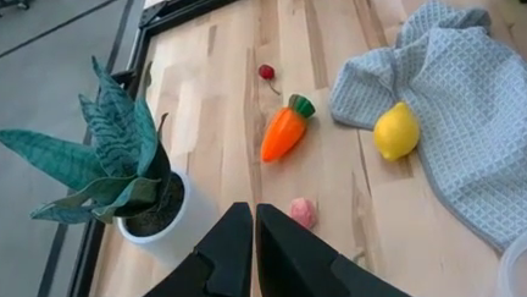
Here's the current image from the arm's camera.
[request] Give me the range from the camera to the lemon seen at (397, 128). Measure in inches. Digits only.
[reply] 15.6
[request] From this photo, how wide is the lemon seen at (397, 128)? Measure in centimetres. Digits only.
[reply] 5.0
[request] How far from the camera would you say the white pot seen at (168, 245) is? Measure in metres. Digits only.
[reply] 0.439
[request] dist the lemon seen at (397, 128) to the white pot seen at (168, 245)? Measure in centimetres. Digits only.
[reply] 27.0
